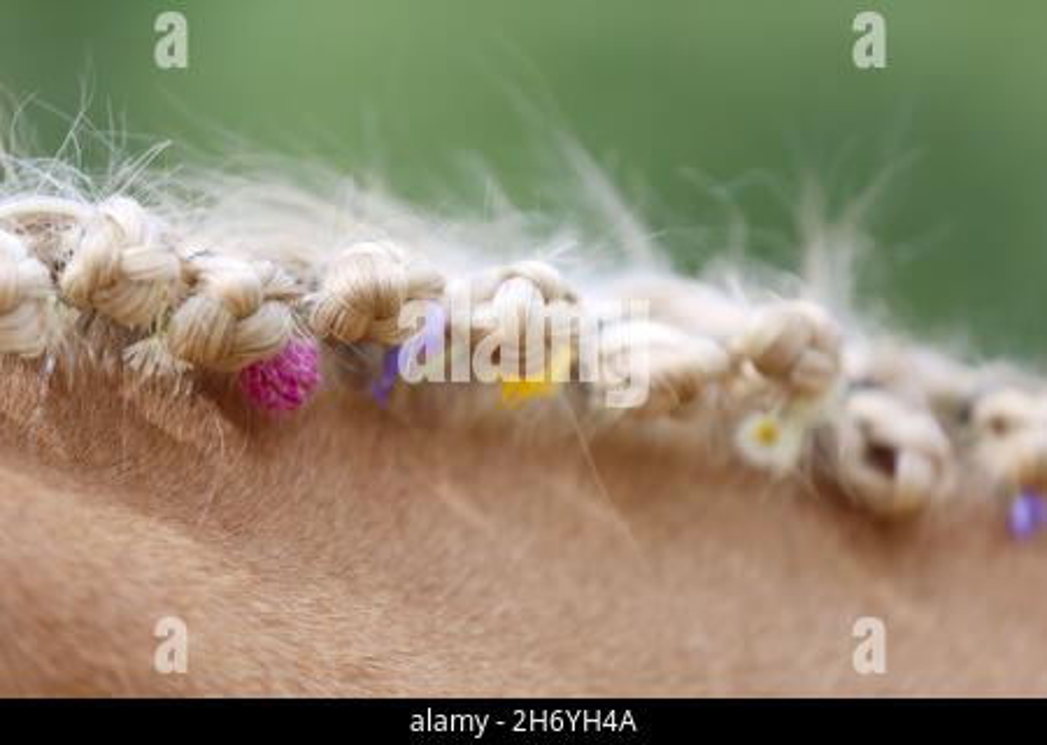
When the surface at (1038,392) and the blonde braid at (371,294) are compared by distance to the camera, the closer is the blonde braid at (371,294).
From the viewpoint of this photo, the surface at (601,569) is 82.6 cm away.
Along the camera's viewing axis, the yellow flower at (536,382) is 81.2 cm out.
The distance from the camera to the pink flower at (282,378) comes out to 75.9 cm.
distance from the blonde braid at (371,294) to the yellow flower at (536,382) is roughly 7.4 cm
